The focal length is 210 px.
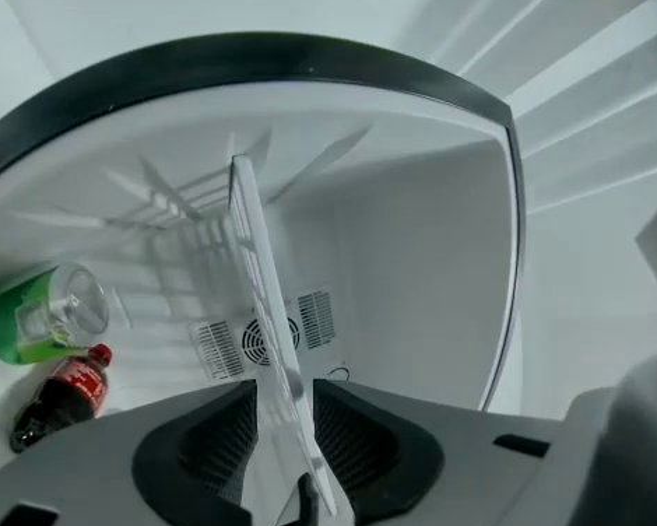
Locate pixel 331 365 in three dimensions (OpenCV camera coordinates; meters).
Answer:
(0.009, 0.164, 0.318)

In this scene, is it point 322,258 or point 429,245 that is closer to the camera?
point 429,245

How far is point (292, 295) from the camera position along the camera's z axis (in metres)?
0.269

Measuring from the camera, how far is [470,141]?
10.9cm

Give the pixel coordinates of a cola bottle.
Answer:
(66,400)

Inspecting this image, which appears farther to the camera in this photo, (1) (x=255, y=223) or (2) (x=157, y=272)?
(2) (x=157, y=272)

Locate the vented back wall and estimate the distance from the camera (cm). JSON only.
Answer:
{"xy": [318, 318], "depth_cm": 29.2}

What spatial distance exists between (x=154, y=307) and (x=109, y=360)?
11.2 cm

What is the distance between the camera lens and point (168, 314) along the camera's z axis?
210 millimetres

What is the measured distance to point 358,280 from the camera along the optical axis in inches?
11.25

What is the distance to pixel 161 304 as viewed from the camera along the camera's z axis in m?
0.205

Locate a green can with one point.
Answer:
(39, 316)

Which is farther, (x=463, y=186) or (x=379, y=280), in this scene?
(x=379, y=280)

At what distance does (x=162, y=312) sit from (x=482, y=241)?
0.330 meters

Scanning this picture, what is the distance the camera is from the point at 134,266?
18.5 cm

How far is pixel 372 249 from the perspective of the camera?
0.809ft

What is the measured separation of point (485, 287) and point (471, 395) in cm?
10.9

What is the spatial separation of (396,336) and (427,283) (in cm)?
9.0

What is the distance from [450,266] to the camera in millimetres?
169

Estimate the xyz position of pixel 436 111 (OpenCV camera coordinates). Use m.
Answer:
(0.045, -0.060, 0.073)
